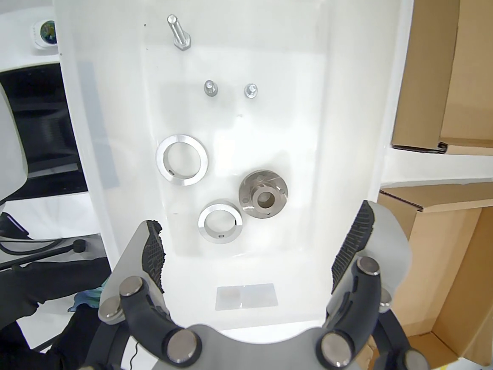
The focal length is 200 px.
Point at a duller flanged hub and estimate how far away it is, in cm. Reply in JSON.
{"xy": [246, 196], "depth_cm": 22.4}
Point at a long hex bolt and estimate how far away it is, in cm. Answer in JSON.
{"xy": [177, 32], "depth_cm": 16.0}
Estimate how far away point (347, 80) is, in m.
0.203
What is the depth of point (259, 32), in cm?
18.0
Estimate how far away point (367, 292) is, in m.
0.073
